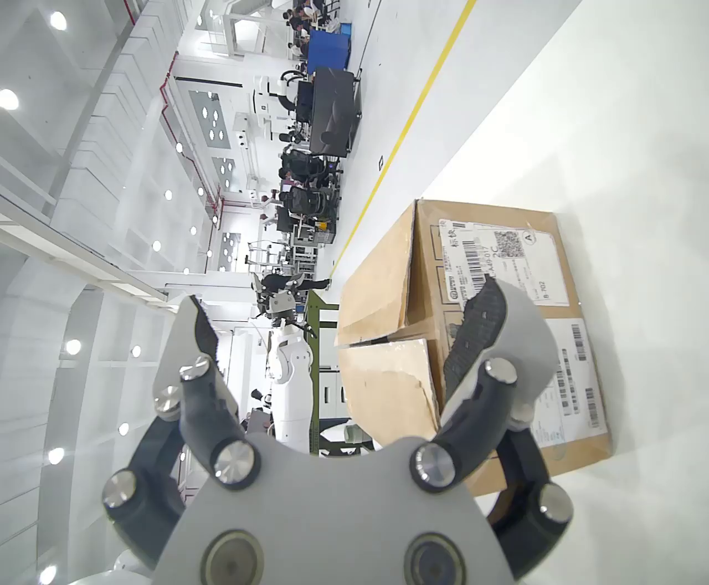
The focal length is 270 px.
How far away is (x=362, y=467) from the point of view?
55 mm

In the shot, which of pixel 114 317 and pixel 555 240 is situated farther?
pixel 114 317

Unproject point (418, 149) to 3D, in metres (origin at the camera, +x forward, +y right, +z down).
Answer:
(1.942, 0.566, -0.981)

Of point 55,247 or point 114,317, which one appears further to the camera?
point 114,317

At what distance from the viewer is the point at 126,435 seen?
415.3 centimetres

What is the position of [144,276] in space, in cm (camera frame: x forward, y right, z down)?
(454.6, -345.7, -7.0)

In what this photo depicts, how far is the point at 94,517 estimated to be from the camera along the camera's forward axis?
331.8 cm

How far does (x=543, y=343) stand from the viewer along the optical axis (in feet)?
0.238

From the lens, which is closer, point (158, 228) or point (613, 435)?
point (613, 435)

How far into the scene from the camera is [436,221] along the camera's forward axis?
227mm

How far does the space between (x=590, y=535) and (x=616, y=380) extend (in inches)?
6.08

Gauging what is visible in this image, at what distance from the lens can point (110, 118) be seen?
344.9cm

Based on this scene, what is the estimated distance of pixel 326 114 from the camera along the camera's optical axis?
3766 mm

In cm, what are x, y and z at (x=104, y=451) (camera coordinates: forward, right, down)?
(370.4, -357.6, 259.7)

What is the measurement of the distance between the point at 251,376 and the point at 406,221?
6.756 metres

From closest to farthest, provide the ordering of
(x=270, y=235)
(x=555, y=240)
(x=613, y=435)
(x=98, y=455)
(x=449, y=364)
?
(x=449, y=364), (x=613, y=435), (x=555, y=240), (x=98, y=455), (x=270, y=235)

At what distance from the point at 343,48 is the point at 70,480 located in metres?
7.431

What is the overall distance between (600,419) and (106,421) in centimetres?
561.9

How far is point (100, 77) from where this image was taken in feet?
11.434

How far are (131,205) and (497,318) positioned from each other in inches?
212.04

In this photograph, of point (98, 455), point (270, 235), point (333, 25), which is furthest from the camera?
point (270, 235)

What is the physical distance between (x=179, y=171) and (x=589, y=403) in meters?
6.709

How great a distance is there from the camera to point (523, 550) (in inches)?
1.95
